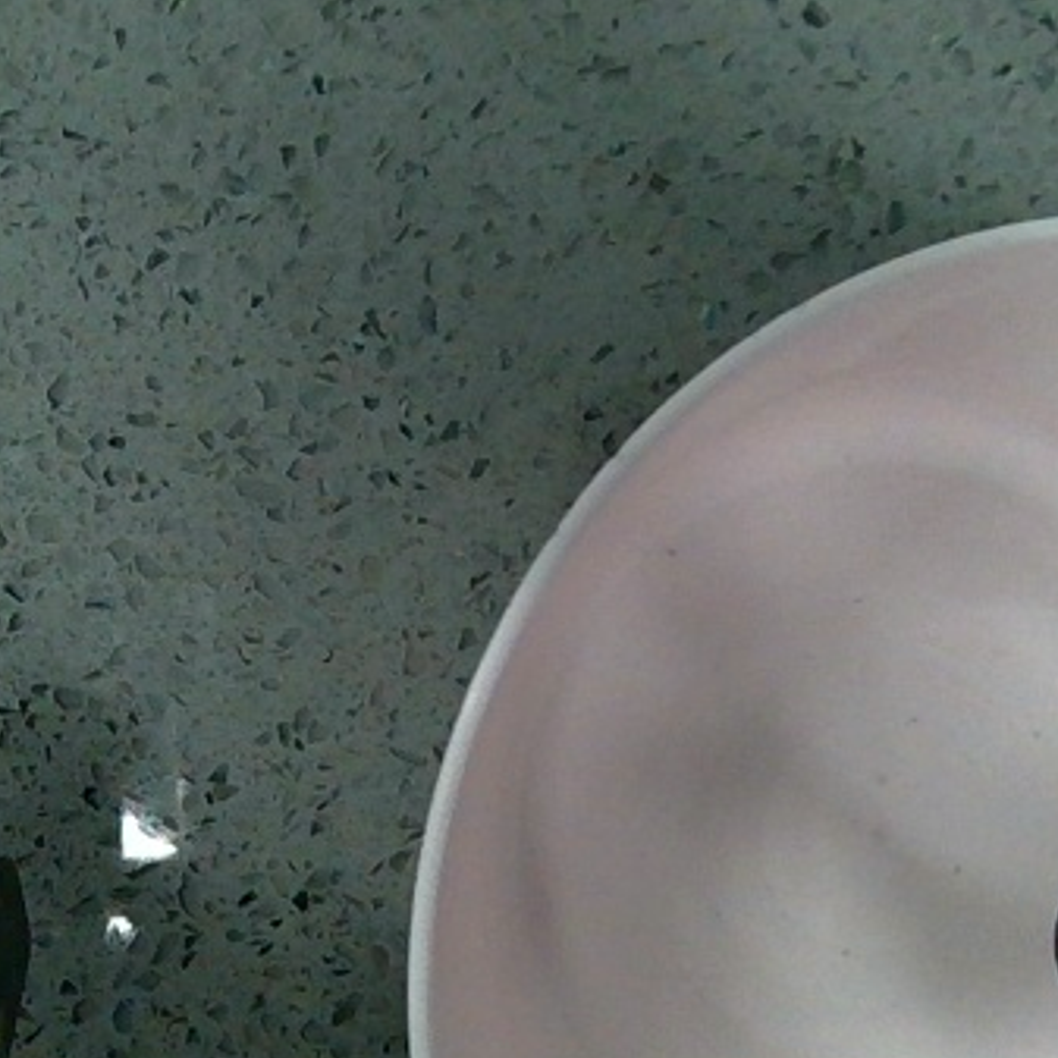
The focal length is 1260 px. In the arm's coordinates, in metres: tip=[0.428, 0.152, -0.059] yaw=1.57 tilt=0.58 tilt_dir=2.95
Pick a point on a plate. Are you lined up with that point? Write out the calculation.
Plate: at (1012, 566)
Where the gripper would land: (448, 835)
Gap right in the picture ~ 0.064 m
Gap up in the picture ~ 0.031 m
Picture right, in the arm's axes = (cos(yaw), sin(yaw)) = (cos(1.57), sin(1.57)) = (0.001, 1.000)
Picture up, in the arm's axes = (-sin(yaw), cos(yaw)) = (-1.000, 0.001)
Move = gap right * picture right + gap up * picture up = 0.064 * (0.001, 1.000) + 0.031 * (-1.000, 0.001) = (-0.031, 0.064) m
Goal = tip + move = (0.428, 0.152) + (-0.031, 0.064) = (0.397, 0.216) m
Distance to move = sqrt((-0.031)**2 + 0.064**2) = 0.071 m
Lined up (within 0.02 m)? 0.071 >= 0.02, so no
